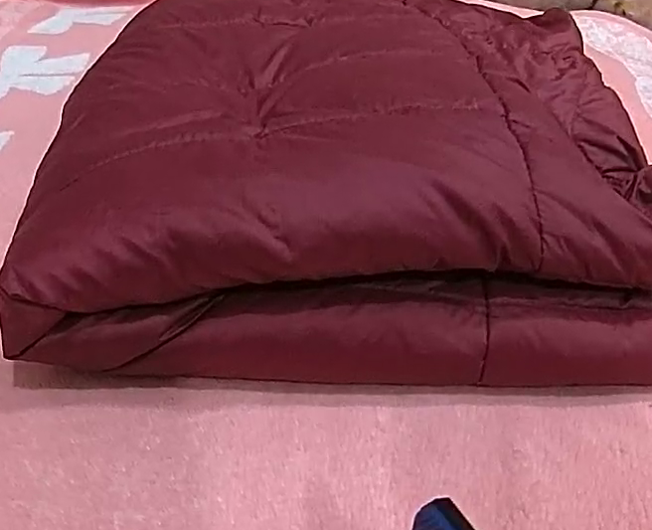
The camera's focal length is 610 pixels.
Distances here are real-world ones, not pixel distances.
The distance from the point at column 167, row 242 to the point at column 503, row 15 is 242 millimetres.
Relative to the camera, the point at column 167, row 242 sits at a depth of 158 millimetres.
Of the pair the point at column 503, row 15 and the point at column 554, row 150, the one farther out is the point at column 503, row 15.
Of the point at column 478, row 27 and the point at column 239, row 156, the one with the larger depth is the point at column 478, row 27.
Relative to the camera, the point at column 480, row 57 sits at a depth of 248 millimetres.
